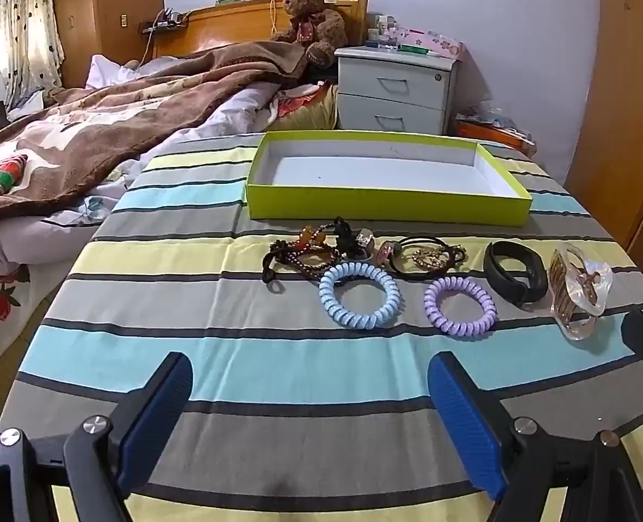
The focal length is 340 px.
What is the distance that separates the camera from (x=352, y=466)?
138 mm

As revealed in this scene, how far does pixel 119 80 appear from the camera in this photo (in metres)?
1.346

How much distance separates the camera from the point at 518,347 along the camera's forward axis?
19.1 centimetres

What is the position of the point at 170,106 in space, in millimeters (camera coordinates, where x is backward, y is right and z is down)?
(-881, -462, -481)

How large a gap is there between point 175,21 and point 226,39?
1.336 ft

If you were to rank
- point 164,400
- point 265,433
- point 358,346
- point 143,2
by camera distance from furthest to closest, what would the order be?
1. point 143,2
2. point 358,346
3. point 265,433
4. point 164,400

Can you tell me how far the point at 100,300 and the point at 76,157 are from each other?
54.1cm

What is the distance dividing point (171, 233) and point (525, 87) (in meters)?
1.528

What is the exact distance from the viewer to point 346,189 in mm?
274

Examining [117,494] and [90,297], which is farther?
[90,297]

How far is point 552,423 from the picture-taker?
14.6cm

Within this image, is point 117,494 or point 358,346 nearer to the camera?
point 117,494

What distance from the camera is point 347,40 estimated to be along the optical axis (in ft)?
3.874

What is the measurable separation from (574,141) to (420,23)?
0.877m

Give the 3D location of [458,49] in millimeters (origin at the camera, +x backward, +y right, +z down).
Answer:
(-1050, 548, -835)

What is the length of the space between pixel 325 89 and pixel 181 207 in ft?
3.264

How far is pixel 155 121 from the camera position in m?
0.773

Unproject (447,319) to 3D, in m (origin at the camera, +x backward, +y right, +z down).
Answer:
(-0.211, 0.085, 0.039)

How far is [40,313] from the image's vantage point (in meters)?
0.414

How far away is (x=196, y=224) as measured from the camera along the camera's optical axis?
0.948ft

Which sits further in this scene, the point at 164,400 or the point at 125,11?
the point at 125,11

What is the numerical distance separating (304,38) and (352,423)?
135.4cm

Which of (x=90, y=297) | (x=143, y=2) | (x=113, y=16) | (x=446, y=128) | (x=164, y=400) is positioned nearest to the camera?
(x=164, y=400)
